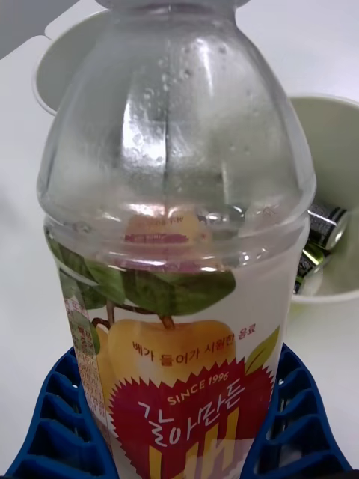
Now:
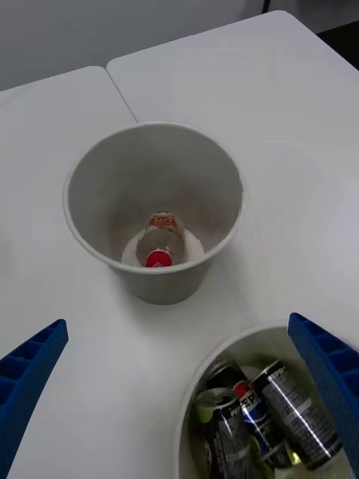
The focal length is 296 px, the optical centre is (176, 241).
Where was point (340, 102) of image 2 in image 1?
out of view
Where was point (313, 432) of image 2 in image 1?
[320, 215]
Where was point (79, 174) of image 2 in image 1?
[42, 80]
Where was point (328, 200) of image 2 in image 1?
[286, 62]
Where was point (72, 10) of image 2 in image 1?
out of view
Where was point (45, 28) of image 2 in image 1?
out of view
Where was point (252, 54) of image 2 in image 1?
out of view
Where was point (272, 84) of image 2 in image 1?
out of view
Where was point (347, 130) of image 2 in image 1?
out of view
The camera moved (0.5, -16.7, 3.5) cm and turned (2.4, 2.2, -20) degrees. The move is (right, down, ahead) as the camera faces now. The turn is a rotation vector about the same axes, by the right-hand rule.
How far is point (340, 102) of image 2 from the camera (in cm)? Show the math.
Same point in image 1: out of view, so can't triangulate
Depth by eye ≈ 71.5 cm
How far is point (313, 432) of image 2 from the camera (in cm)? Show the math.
Same point in image 1: (320, 215)
Lens distortion: too large to triangulate
Depth by eye ≈ 31.5 cm
